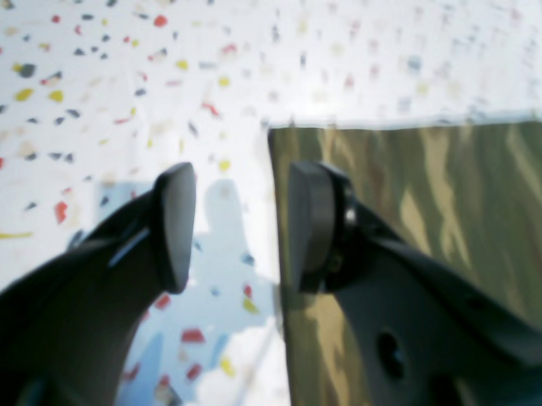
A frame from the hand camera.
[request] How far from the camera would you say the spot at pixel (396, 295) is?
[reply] 7.1 centimetres
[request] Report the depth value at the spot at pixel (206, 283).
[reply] 19.9 centimetres
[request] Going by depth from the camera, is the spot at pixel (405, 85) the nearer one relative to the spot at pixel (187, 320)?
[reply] no
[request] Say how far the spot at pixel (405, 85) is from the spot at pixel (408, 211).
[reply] 10.4 centimetres
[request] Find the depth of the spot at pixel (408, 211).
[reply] 22.3 centimetres
